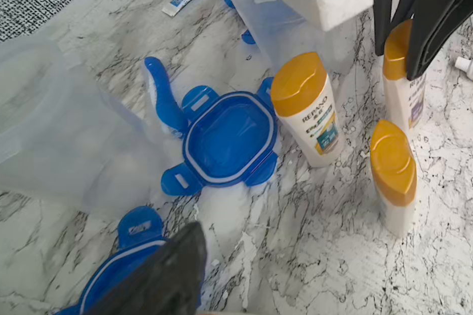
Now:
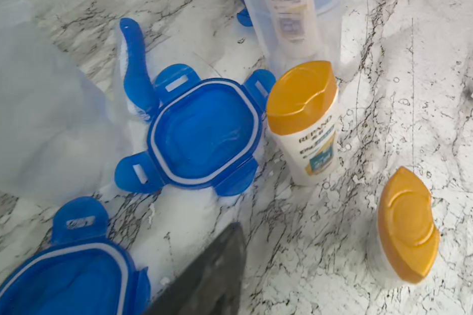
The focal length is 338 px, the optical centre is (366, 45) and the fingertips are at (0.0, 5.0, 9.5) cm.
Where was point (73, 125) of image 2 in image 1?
[123, 148]
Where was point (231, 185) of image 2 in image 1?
[257, 176]
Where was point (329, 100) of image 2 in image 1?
[321, 81]
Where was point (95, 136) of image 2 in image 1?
[141, 155]
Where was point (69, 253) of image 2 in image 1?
[135, 252]
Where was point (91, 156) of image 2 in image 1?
[140, 172]
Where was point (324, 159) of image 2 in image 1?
[330, 138]
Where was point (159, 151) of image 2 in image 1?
[194, 160]
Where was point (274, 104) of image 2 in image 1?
[275, 91]
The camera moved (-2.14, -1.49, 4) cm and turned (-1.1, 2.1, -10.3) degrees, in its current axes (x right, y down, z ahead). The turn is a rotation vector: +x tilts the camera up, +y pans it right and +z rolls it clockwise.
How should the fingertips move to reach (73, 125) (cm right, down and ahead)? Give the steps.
In image 1: (123, 148)
Lens distortion: small, but non-square pixels can throw off triangulation
Depth by eye ≈ 20.7 cm
Right of the camera ≈ -18.0 cm
Down from the camera ≈ 4.6 cm
From the fingertips = (right, down, depth) - fingertips = (-18.0, 4.6, 20.7) - (0.0, 5.0, 9.5) = (-18.0, -0.4, 11.2) cm
If I closed now, would that point be between the fingertips? no
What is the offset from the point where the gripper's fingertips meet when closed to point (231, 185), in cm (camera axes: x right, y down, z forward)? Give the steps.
In image 1: (257, 176)
Lens distortion: small
Without the rotation = (257, 176) rotated by (1.1, -2.1, 10.3) degrees = (223, 148)
Shift in y = 148 - 185 = -37 px
Pixels from centre = 148 - 45 = 103 px
Depth = (focal length × move down - pixels from centre × move ahead) / shift = (338 × (-1.49) - 103 × 4) / (-37) = (-503.62 - 412) / (-37) = -915.62 / (-37) = 24.7 cm
Right of the camera ≈ -9.9 cm
Down from the camera ≈ 9.6 cm
From the fingertips = (right, down, depth) - fingertips = (-9.9, 9.6, 24.7) - (0.0, 5.0, 9.5) = (-9.9, 4.6, 15.2) cm
If I closed now, would that point be between the fingertips? no
